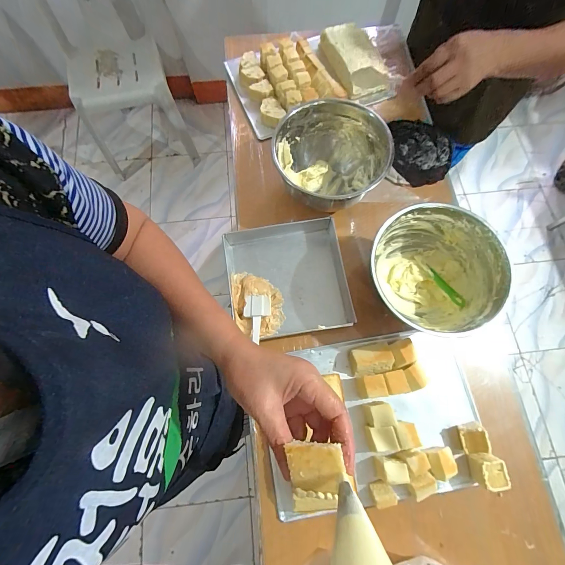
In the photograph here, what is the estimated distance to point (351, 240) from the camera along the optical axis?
0.599 m

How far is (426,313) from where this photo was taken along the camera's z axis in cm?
53.6

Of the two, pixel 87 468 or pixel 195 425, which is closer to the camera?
pixel 87 468

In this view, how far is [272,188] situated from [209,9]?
1.054 metres

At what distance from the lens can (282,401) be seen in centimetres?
23.6

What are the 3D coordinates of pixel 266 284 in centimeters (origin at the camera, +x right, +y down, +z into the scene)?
(-3.1, 0.4, 56.0)

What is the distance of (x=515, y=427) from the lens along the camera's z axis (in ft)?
1.576

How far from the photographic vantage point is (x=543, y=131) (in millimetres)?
1460

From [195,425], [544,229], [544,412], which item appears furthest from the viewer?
[544,229]

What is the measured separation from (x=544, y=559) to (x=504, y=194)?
4.766ft

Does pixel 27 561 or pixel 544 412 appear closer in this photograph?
pixel 27 561

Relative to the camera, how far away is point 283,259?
1.930ft

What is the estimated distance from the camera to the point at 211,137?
1529 millimetres

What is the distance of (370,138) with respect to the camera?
560mm

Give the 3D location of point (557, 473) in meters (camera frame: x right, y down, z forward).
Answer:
(0.996, 0.691, 1.058)

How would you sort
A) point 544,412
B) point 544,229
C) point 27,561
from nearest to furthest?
1. point 27,561
2. point 544,412
3. point 544,229

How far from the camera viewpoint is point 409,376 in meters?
0.482

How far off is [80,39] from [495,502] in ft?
5.867

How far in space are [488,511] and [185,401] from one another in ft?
1.650

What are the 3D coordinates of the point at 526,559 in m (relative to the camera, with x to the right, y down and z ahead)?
(0.353, 0.402, 0.423)

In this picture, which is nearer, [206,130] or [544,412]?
[544,412]

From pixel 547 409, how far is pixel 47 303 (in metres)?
1.590

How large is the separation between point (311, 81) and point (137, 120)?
48.32 inches
